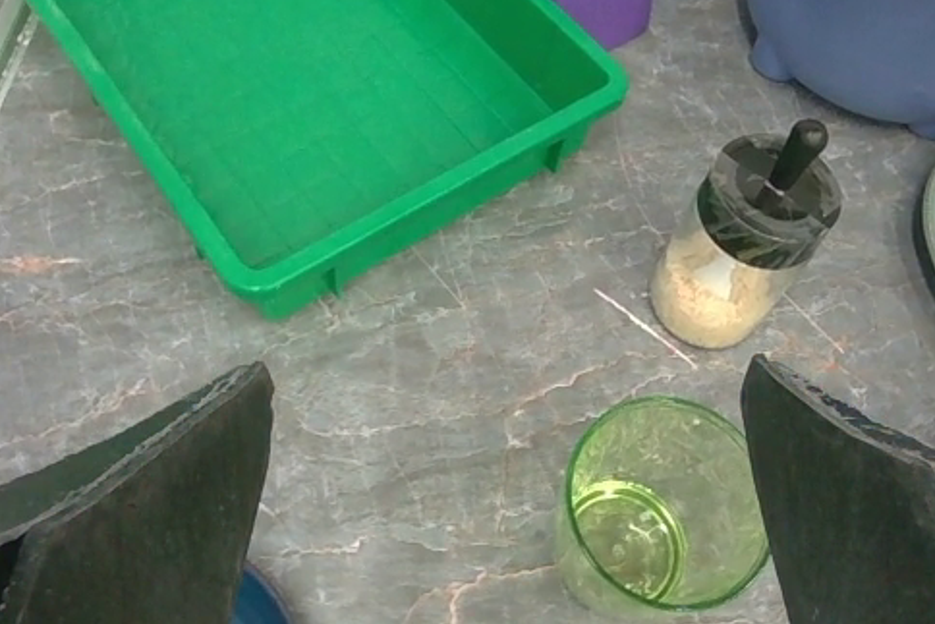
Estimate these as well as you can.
which way should the gripper go, right or left, to give the bottle @ x=742, y=246 more room?
Answer:
Left
Compared with the green tray @ x=344, y=78, is the bottle @ x=742, y=246 on the right or the left in the picture?
Answer:
Right
Image question: is the green tray @ x=344, y=78 up or down from the bottle @ x=742, y=246?
Answer:
Up
